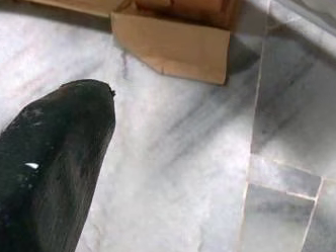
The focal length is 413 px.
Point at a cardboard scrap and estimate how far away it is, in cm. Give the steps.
Location: (174, 43)
Edges: (111, 26), (229, 62)
Size in pixels = √((229 − 111)² + (62 − 26)²) = 123 px
Physical size ≈ 24.0 cm
Depth = focal length × physical size / size in pixels = 413 × 24.0 / 123 = 80.6 cm
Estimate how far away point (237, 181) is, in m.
0.74
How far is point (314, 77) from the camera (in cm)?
79.1
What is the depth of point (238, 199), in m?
0.73
